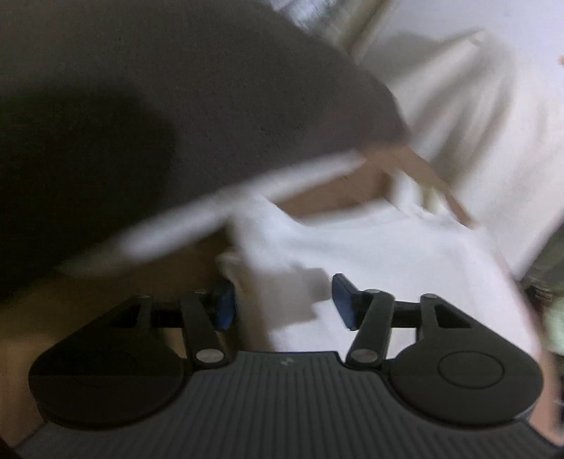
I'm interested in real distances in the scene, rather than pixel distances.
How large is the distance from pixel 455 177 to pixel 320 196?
600mm

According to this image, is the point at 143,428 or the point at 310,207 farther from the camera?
the point at 310,207

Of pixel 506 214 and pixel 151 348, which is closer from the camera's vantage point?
pixel 151 348

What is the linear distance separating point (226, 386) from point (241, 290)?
0.298 ft

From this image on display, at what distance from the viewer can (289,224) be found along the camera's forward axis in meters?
0.190

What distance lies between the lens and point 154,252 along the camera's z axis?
4.93 inches

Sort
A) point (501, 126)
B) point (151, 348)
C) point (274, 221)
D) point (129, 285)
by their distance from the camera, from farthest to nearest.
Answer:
point (501, 126), point (274, 221), point (129, 285), point (151, 348)

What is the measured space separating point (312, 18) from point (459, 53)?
53.5cm

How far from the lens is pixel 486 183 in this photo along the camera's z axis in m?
0.589

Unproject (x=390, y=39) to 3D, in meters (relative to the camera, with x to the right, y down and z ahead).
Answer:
(0.502, -0.901, 0.959)

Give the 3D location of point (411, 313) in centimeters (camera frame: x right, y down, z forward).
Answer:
(4.7, 3.2, 8.8)

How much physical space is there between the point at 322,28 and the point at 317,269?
1.010m

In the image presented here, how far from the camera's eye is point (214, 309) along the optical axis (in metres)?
0.095

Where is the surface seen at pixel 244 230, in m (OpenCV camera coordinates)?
(-0.026, 0.002, 0.162)

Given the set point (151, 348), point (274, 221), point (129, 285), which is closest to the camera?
point (151, 348)

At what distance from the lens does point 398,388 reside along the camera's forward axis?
4.9cm

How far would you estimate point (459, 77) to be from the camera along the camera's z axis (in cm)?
60.7

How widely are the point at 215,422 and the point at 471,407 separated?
0.056 meters

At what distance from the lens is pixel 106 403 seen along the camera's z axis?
0.130 feet

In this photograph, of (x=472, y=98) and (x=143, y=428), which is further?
(x=472, y=98)

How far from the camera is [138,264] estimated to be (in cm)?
11.8

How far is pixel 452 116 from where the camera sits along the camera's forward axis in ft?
2.029
